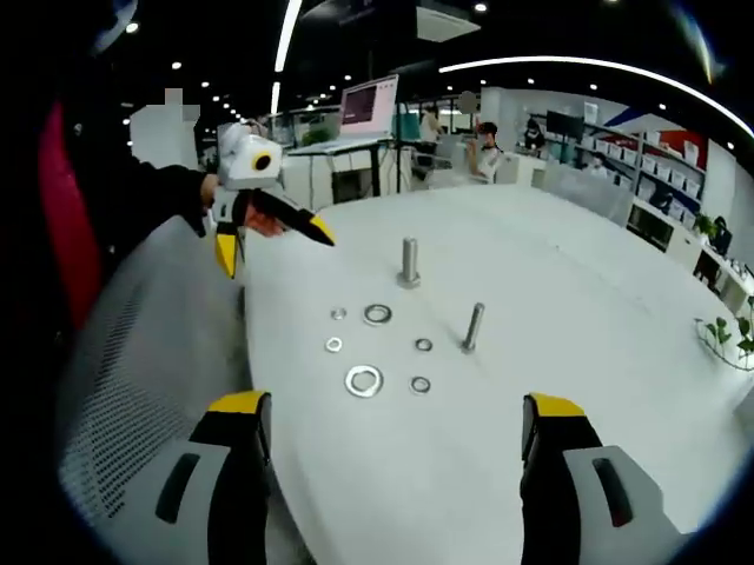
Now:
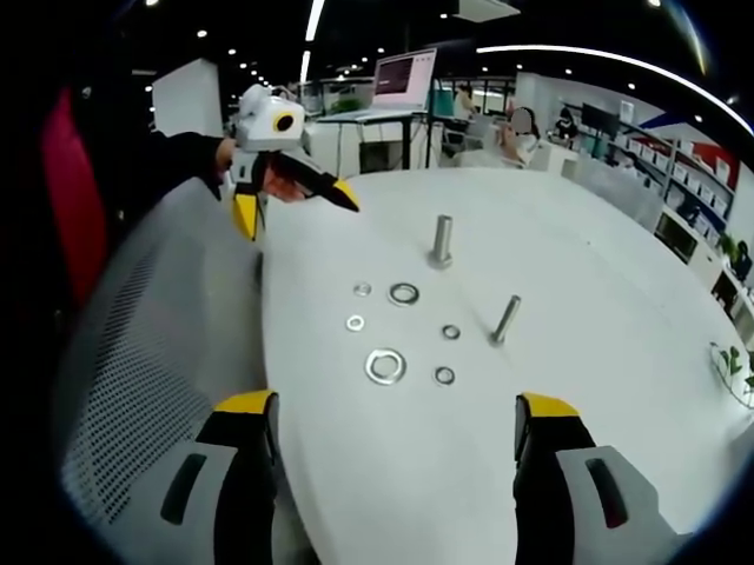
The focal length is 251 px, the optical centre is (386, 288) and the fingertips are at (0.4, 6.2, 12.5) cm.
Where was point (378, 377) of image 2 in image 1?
[358, 390]
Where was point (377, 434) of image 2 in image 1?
[360, 444]
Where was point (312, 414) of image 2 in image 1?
[298, 429]
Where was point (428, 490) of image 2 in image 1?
[413, 493]
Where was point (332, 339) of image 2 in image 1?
[314, 360]
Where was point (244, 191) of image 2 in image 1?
[224, 230]
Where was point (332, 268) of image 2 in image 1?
[310, 296]
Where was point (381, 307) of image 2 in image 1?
[356, 328]
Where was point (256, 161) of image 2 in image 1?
[236, 200]
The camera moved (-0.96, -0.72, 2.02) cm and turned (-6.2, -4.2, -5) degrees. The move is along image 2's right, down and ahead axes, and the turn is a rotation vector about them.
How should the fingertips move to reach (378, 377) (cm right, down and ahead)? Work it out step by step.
Same point in image 1: (358, 390)
Lens distortion: too large to triangulate
Depth by eye ≈ 20.6 cm
Right of the camera ≈ -0.7 cm
Down from the camera ≈ 7.6 cm
From the fingertips = (right, down, depth) - fingertips = (-0.7, 7.6, 20.6) - (0.4, 6.2, 12.5) = (-1.1, 1.4, 8.1) cm
Between the fingers? no
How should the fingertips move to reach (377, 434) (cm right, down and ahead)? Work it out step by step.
Same point in image 1: (360, 444)
Lens distortion: too large to triangulate
Depth by eye ≈ 16.8 cm
Right of the camera ≈ -0.7 cm
Down from the camera ≈ 11.2 cm
From the fingertips = (right, down, depth) - fingertips = (-0.7, 11.2, 16.8) - (0.4, 6.2, 12.5) = (-1.1, 5.0, 4.3) cm
Between the fingers? no
